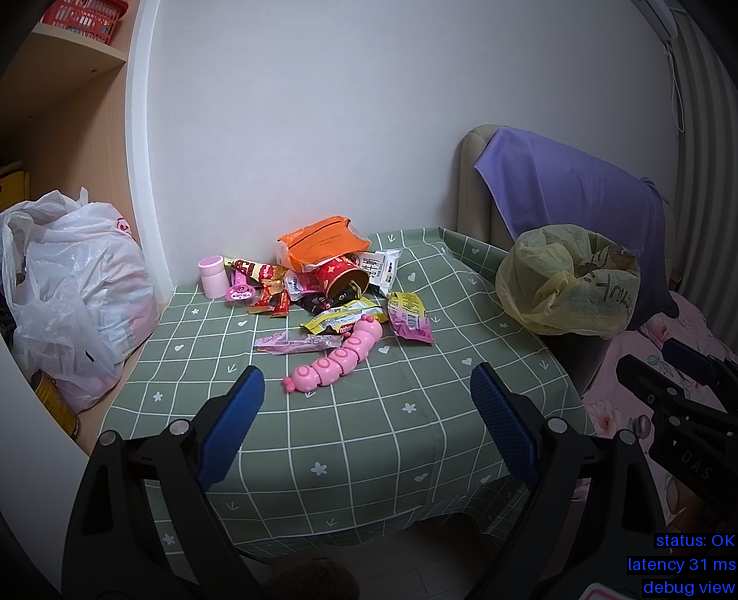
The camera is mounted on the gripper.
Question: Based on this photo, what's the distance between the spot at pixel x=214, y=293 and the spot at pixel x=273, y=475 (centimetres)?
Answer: 37.2 cm

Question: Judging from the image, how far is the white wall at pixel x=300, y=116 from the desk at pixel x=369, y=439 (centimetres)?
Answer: 51.8 cm

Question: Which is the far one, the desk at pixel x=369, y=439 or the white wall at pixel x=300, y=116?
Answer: The white wall

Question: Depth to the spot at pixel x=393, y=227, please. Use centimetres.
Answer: 55.6 cm

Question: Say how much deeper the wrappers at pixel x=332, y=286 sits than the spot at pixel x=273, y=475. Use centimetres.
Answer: 20.8 cm

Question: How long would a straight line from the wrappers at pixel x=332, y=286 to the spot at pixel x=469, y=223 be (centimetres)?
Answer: 31.5 cm

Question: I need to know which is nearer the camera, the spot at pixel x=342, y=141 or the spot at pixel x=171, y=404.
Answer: The spot at pixel x=171, y=404

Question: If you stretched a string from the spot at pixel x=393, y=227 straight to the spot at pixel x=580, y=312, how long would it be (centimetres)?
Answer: 38.9 cm

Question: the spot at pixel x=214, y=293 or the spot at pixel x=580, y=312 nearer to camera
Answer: The spot at pixel x=580, y=312

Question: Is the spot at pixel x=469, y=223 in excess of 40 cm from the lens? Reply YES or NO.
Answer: YES

